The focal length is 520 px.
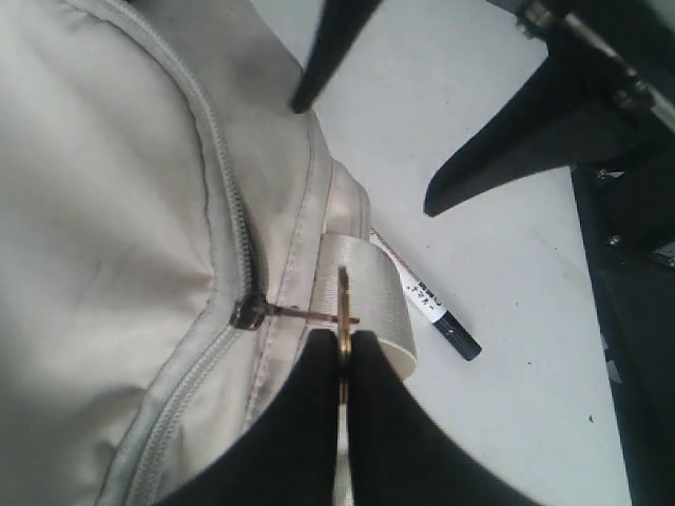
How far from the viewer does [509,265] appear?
1.320 feet

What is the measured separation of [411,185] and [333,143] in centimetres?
6.9

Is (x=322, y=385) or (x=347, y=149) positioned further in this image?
(x=347, y=149)

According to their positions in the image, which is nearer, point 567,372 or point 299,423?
point 299,423

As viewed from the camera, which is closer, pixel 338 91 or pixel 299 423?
pixel 299 423

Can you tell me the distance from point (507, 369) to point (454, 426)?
6.2cm

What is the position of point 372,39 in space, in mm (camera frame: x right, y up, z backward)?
(34, 176, -482)

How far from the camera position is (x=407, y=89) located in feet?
1.52

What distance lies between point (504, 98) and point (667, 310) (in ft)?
0.78

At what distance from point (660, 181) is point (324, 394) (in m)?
0.42

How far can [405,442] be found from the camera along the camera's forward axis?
74 mm

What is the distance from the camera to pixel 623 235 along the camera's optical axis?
44.6 cm

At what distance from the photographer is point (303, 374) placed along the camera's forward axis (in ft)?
0.31

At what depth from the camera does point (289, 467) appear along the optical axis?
2.63 inches

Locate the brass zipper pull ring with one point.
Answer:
(343, 306)

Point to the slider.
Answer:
(250, 312)

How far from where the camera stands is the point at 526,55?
0.57 meters

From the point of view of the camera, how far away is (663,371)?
40.0 centimetres

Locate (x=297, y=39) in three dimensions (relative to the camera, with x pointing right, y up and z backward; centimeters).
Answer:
(-3.2, 16.1, -44.2)
